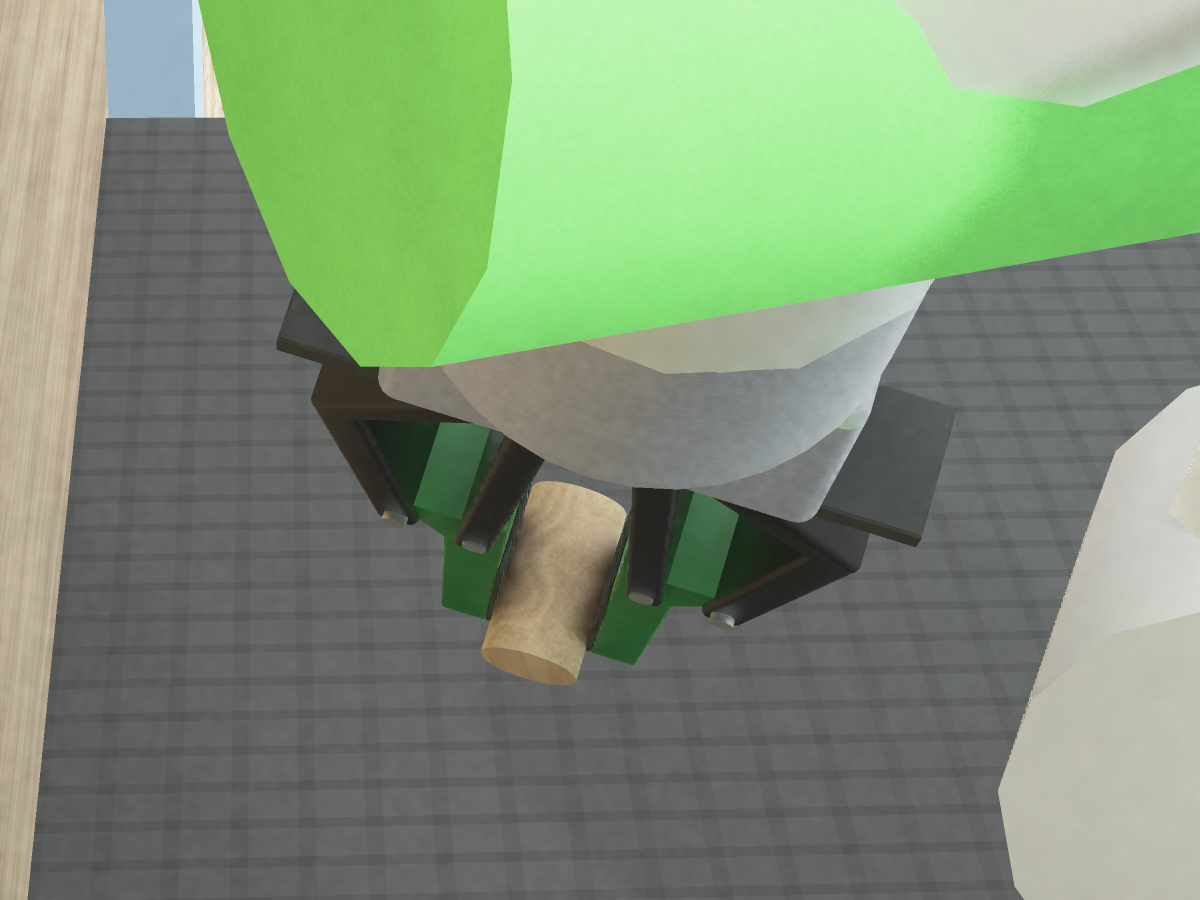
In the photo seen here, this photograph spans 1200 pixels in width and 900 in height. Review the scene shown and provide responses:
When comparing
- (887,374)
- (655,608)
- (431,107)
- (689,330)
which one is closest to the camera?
(431,107)

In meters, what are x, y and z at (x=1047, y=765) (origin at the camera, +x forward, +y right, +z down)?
(0.669, 0.084, 0.059)

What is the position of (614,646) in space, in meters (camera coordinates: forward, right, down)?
(0.686, 0.003, 0.038)

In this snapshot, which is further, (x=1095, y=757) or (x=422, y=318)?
(x=1095, y=757)

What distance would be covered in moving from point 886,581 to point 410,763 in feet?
0.529

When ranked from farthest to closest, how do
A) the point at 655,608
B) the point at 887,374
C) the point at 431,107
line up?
1. the point at 887,374
2. the point at 655,608
3. the point at 431,107

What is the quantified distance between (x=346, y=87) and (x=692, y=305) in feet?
0.143

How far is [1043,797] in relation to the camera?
0.673 m

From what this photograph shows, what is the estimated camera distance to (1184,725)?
2.157ft

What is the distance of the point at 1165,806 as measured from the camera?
666 millimetres

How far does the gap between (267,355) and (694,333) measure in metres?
0.678

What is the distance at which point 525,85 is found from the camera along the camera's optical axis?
339 mm

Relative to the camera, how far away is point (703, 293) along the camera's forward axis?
1.236ft

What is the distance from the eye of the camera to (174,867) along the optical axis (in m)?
0.863

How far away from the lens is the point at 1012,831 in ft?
2.225

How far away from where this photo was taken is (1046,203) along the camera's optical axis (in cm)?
38.4

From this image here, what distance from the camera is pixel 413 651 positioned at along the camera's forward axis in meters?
0.954

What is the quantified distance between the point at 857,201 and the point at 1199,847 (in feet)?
1.078

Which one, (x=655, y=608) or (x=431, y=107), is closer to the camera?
(x=431, y=107)

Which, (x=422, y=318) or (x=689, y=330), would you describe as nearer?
(x=422, y=318)

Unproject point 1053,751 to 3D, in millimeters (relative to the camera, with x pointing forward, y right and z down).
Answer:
(668, 85, 56)

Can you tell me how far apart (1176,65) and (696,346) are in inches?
3.91

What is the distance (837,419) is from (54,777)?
43.4cm
